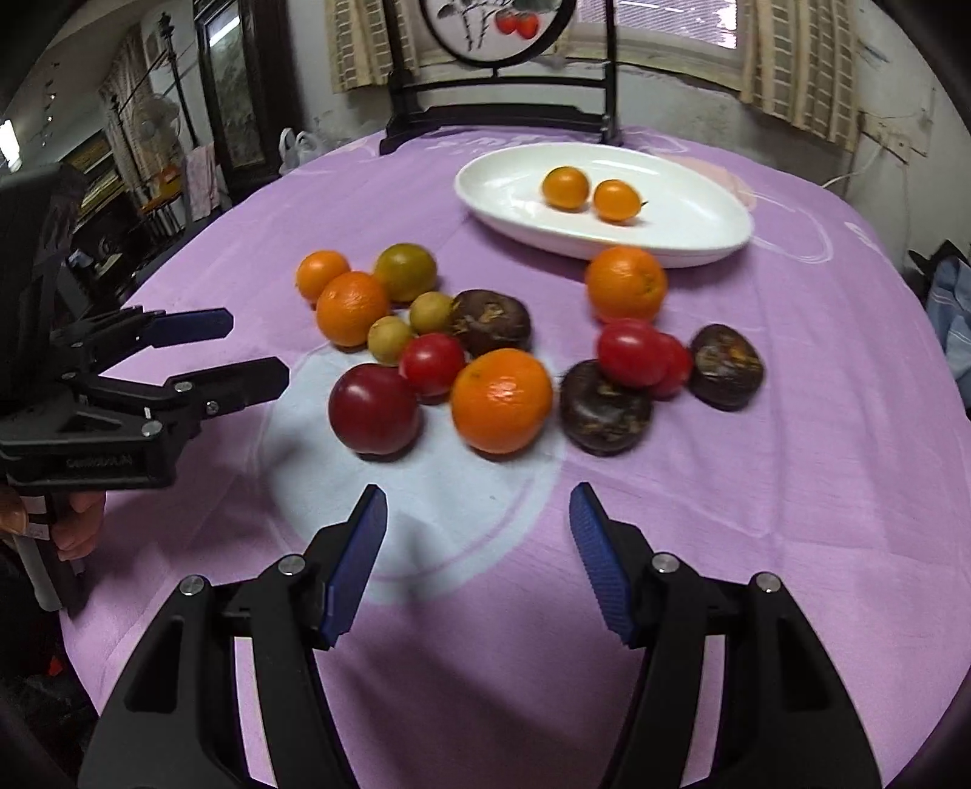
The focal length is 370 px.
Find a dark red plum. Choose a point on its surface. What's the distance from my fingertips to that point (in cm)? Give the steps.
Where the fingertips would meet: at (484, 499), depth ~ 12.9 cm
Dark red plum: at (374, 409), depth ~ 14.1 cm
Ahead = object depth - fingertip depth = 14.1 - 12.9 = 1.2 cm
Right of the fingertips ~ -4.3 cm
Down from the fingertips ~ -3.1 cm
Distance = sqrt(ahead**2 + right**2 + down**2) = sqrt(1.2**2 + (-4.3)**2 + (-3.1)**2) = 5.4 cm
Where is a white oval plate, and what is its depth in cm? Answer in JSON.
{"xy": [698, 224], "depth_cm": 26.0}
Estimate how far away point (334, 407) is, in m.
0.144
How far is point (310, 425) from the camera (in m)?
0.174
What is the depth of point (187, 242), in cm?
141.2
